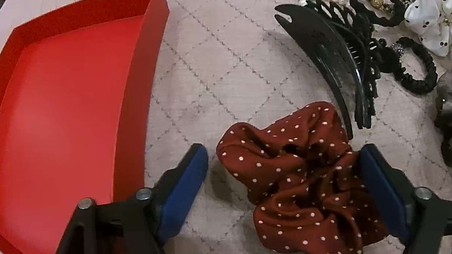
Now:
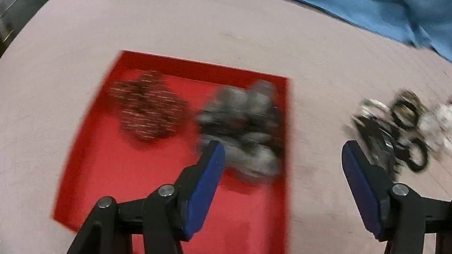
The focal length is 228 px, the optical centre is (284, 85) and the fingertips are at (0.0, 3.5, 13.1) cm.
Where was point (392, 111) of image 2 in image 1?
[355, 0]
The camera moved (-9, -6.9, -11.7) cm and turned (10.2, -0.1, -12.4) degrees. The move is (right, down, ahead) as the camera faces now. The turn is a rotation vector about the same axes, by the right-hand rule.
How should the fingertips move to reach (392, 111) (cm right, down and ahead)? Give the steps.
Same point in image 1: (355, 0)
Lens distortion: too large to triangulate
Depth by eye: about 32.3 cm
Right of the camera: about 16.8 cm
Down from the camera: about 4.1 cm
From the fingertips = (right, down, depth) - fingertips = (16.8, 4.1, 32.3) - (0.0, 3.5, 13.1) = (16.8, 0.6, 19.2) cm
Would the fingertips close on that exact spot? no
